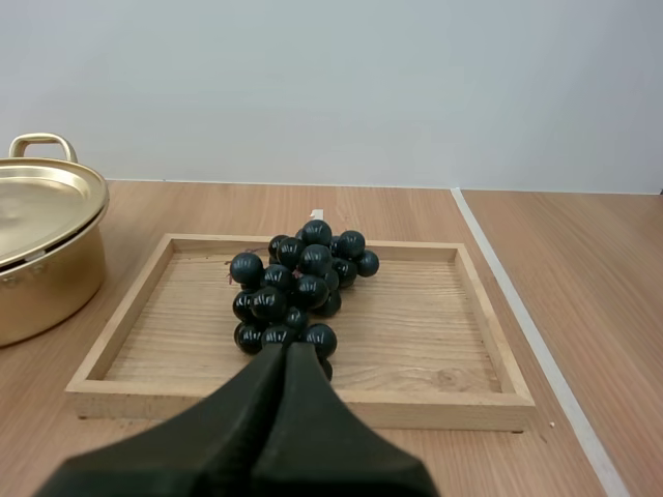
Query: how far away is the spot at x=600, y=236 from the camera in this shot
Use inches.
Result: About 16.2 in from the camera.
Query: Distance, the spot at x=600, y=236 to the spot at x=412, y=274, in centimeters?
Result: Roughly 22.5 cm.
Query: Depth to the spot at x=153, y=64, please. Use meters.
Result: 0.409 m.
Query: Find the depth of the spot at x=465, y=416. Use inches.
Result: That's 9.0 in.
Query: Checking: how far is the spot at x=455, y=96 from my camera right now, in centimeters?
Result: 42.7 cm.
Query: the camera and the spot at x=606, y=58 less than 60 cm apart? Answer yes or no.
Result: Yes.
